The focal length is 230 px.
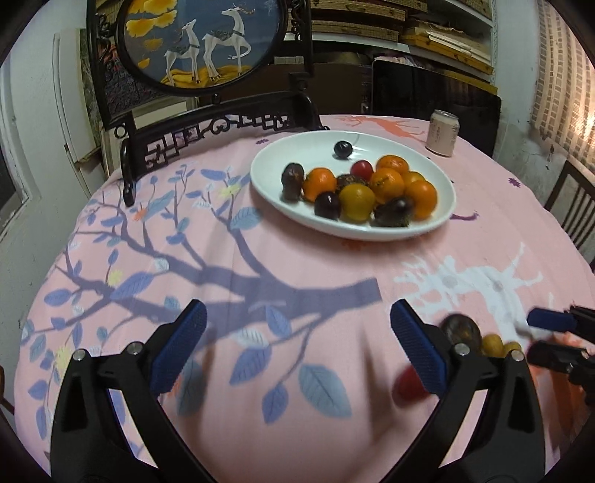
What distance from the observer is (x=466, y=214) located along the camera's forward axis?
0.245 meters

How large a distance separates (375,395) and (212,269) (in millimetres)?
161

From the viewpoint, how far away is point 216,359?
133mm

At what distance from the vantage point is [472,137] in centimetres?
99.8

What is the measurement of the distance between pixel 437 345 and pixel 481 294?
0.498 ft

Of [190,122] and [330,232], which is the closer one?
[330,232]

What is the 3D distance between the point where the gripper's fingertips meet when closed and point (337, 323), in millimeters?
48

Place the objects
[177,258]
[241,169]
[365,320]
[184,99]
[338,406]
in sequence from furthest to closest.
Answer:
1. [184,99]
2. [241,169]
3. [177,258]
4. [365,320]
5. [338,406]

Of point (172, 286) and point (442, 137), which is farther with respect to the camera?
point (442, 137)

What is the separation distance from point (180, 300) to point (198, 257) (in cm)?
4.7

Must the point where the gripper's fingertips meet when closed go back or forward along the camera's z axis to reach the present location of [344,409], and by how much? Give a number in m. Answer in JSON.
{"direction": "back", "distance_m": 0.021}

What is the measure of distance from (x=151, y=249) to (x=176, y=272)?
0.054 metres

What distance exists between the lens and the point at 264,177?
262mm

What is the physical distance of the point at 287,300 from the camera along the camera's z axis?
169 mm

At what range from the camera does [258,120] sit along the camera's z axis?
40.3 centimetres

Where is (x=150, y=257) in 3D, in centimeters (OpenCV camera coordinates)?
(-15.4, 2.3, 20.4)

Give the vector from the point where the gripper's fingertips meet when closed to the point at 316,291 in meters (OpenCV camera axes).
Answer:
(0.015, 0.009, 0.045)

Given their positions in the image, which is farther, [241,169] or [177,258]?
[241,169]

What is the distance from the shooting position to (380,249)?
206mm

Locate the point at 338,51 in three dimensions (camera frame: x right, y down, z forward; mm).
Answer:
(216, -962, 891)

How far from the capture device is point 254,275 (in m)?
0.183

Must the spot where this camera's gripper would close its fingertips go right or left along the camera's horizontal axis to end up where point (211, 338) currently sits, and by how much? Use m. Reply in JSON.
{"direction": "left", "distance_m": 0.061}

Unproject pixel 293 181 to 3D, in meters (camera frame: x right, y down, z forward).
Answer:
(-0.004, -0.054, 0.225)

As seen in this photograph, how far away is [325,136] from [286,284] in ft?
0.878

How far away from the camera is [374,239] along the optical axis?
0.604ft

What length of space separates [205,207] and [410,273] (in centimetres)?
23.2

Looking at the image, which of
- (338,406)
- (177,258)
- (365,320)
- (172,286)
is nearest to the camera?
(338,406)
